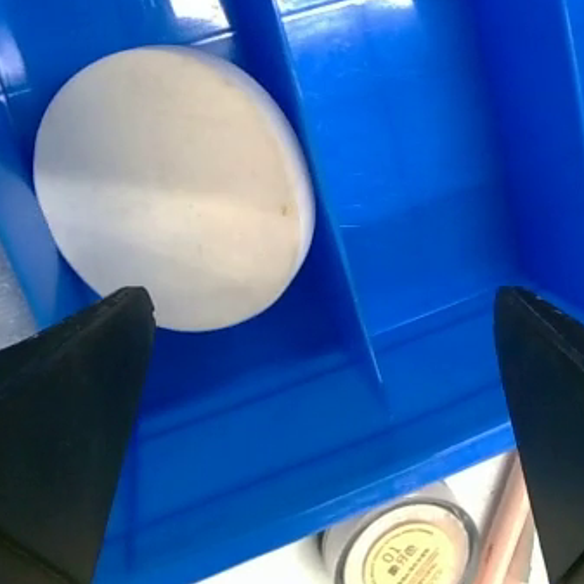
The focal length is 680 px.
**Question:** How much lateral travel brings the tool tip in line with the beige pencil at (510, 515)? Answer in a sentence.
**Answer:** It's 7.9 cm to the right.

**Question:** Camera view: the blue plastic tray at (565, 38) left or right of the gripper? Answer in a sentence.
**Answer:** The answer is right.

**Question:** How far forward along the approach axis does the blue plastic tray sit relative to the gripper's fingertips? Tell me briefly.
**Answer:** 8.6 cm or so.

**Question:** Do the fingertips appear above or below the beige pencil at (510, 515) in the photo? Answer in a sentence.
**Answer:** The fingertips appear above the beige pencil at (510, 515) in the photo.

